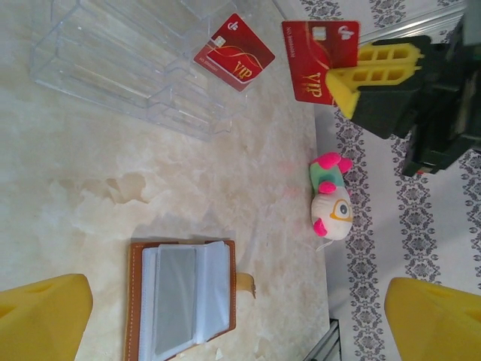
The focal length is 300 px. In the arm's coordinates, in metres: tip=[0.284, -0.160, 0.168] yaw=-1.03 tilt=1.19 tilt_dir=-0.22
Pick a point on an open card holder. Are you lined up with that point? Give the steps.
Open card holder: pixel (180, 308)
Where the gripper would land if it went straight down: (5, 278)
Offset right in the picture ≈ 0.141 m
Offset up in the picture ≈ -0.030 m
Picture right, in the arm's axes = (cos(yaw), sin(yaw)) = (cos(-1.03), sin(-1.03)) = (0.515, -0.857)
Picture up, in the arm's axes = (-sin(yaw), cos(yaw)) = (0.857, 0.515)
Move = offset right × picture right + offset up × picture up = 0.141 × (0.515, -0.857) + (-0.030) × (0.857, 0.515) = (0.047, -0.136) m
New position = tip + move = (0.284, -0.160) + (0.047, -0.136) = (0.331, -0.296) m
Distance to move = √(0.047² + (-0.136)²) = 0.144 m
Lined up (within 0.02 m)? 0.144 ≥ 0.02, so no
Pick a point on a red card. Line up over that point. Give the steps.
Red card: pixel (234, 51)
Where the gripper would land if it went straight down: (5, 278)
Offset right in the picture ≈ 0.118 m
Offset up in the picture ≈ 0.206 m
Picture right, in the arm's axes = (cos(yaw), sin(yaw)) = (cos(-1.03), sin(-1.03)) = (0.515, -0.857)
Picture up, in the arm's axes = (-sin(yaw), cos(yaw)) = (0.857, 0.515)
Move = offset right × picture right + offset up × picture up = 0.118 × (0.515, -0.857) + 0.206 × (0.857, 0.515) = (0.237, 0.005) m
New position = tip + move = (0.284, -0.160) + (0.237, 0.005) = (0.521, -0.155) m
Distance to move = √(0.237² + 0.005²) = 0.237 m
Lined up already (within 0.02 m)? 0.237 ≥ 0.02, so no
